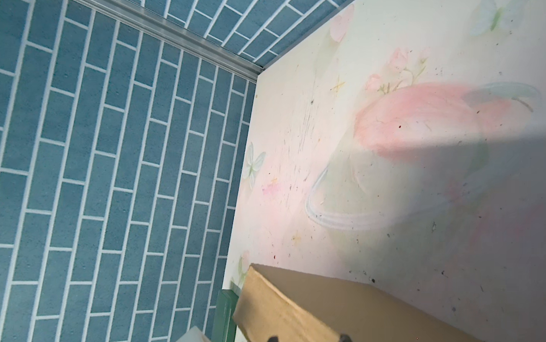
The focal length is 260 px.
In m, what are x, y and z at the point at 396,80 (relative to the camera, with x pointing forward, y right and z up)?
(0.287, 0.140, 0.094)

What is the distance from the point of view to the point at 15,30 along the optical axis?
1.801 feet

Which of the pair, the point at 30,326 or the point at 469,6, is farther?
the point at 30,326

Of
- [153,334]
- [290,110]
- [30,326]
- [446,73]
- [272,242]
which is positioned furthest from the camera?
[153,334]

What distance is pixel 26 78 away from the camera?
55.1 cm

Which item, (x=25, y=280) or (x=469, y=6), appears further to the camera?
(x=25, y=280)

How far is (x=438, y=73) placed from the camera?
9.50 inches

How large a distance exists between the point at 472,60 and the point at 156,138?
60.7 cm

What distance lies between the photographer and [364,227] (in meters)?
0.277

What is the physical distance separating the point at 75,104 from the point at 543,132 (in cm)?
71.2

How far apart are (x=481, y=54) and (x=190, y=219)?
628 mm

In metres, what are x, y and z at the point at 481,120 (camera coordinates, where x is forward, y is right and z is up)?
(0.196, 0.170, 0.039)

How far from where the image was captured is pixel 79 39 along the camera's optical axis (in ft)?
1.931

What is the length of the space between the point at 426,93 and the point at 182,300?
667mm

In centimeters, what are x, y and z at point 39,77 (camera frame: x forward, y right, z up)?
(55.9, -42.5, 15.6)

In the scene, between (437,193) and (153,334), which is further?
(153,334)

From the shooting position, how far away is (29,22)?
21.98 inches

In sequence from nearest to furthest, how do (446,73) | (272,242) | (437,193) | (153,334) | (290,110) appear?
(437,193)
(446,73)
(272,242)
(290,110)
(153,334)

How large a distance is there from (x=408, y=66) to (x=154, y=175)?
0.560 meters

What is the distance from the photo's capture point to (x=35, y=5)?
22.17 inches

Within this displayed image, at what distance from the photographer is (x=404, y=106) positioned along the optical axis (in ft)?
0.880

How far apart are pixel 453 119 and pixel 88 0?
67.9 centimetres

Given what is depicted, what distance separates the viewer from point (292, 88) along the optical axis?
50.6cm
